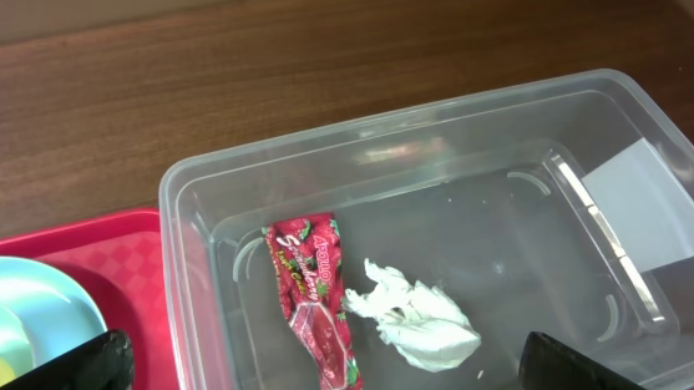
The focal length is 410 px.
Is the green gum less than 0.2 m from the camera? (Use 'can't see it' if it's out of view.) can't see it
